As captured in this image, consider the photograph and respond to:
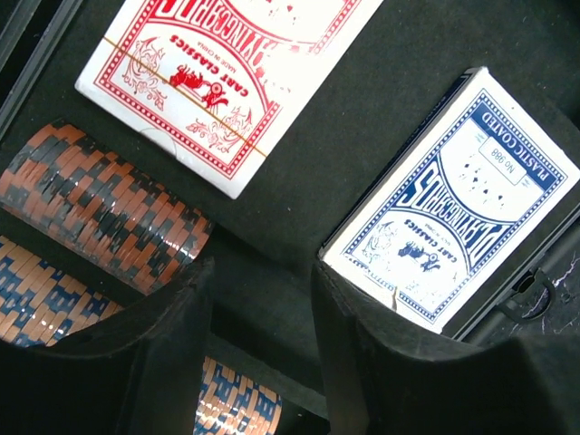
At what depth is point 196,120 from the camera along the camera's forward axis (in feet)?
0.432

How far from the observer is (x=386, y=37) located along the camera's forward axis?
0.138 metres

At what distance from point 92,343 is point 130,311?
0.93 inches

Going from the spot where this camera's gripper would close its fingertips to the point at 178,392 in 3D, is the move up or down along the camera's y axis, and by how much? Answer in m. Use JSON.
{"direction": "down", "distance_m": 0.025}

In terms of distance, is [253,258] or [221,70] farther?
[253,258]

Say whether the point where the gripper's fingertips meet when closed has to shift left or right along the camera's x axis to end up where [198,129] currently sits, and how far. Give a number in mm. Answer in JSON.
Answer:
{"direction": "left", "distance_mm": 19}

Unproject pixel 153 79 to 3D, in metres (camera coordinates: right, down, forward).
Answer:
(-0.045, -0.045, 0.126)

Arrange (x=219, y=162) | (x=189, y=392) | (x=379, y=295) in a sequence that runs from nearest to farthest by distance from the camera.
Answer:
(x=189, y=392)
(x=219, y=162)
(x=379, y=295)

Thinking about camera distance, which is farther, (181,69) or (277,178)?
(277,178)

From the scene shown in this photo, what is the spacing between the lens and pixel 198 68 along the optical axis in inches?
5.01

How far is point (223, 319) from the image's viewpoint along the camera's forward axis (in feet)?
0.594

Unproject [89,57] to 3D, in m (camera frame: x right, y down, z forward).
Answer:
(-0.066, -0.052, 0.124)

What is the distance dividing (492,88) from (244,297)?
0.433 ft

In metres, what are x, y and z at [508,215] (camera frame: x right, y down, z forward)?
(0.087, -0.001, 0.161)

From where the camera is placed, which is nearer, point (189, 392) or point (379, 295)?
point (189, 392)

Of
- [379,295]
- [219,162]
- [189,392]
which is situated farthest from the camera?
[379,295]

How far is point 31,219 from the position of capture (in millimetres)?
125

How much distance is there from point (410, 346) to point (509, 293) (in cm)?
14.0

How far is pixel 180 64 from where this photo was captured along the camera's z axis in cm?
12.6

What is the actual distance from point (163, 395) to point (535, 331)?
0.257 metres

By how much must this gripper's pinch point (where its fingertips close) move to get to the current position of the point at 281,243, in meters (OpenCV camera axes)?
(0.008, -0.009, 0.005)

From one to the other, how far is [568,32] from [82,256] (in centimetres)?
21.9

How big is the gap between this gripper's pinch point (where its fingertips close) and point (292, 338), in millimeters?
63

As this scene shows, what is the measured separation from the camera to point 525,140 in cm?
15.2

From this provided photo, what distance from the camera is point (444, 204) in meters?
0.155

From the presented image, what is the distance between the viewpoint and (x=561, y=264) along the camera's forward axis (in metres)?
0.247

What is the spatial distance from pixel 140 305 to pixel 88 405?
44 millimetres
